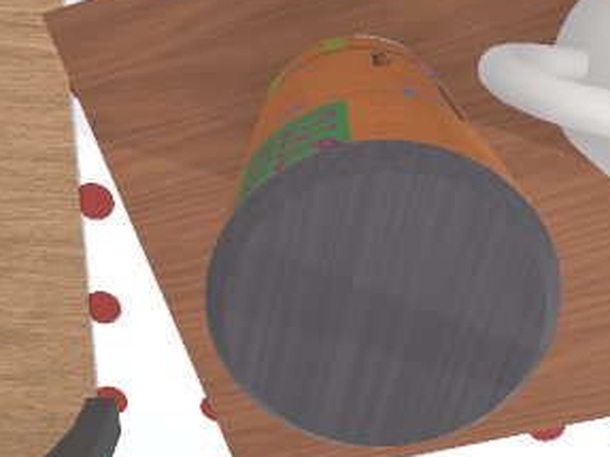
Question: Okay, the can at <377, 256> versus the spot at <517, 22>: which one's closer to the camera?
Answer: The can at <377, 256>.

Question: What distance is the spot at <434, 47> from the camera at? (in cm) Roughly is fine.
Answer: 21 cm.

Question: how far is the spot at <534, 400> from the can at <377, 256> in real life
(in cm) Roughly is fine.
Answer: 20 cm.

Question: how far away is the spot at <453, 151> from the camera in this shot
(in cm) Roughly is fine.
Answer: 11 cm.

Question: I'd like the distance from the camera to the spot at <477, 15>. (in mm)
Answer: 209 mm.

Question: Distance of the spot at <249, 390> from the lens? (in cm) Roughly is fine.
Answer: 13 cm.

